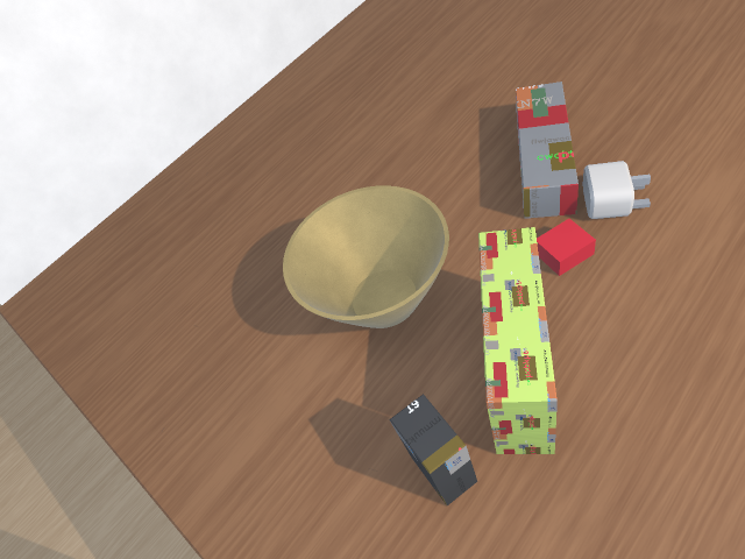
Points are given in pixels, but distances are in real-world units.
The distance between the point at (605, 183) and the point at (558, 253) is 7.6 cm.
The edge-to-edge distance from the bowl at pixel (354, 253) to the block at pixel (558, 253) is 8.5 cm.
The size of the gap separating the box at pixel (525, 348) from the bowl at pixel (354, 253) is 2.4 cm.
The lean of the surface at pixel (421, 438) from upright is 90 deg.
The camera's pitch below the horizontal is 51 deg.
